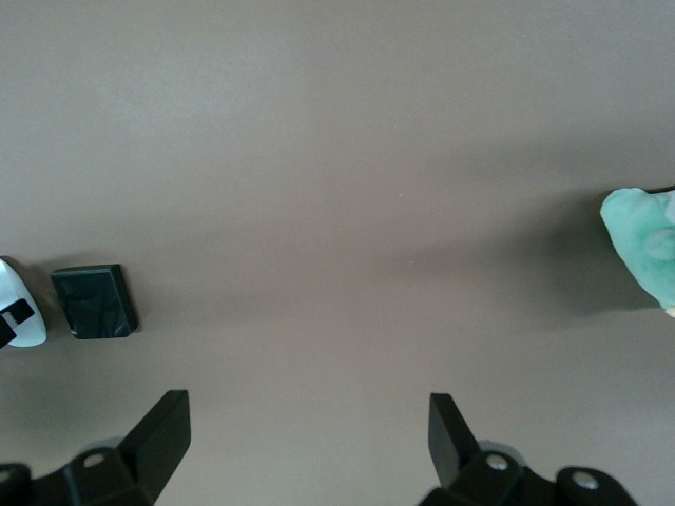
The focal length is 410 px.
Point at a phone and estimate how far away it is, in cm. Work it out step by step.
Position in the image: (95, 300)
Endpoints: (84, 266), (107, 337)
Apparent size = √((107 - 84)² + (337 - 266)²) = 75 px
Physical size ≈ 8.5 cm
Depth = focal length · physical size / apparent size = 410 · 8.5 / 75 = 46.5 cm
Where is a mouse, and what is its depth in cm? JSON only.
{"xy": [20, 312], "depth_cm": 44.6}
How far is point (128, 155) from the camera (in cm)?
40.3
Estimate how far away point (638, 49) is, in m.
0.34
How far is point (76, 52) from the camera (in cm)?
37.4
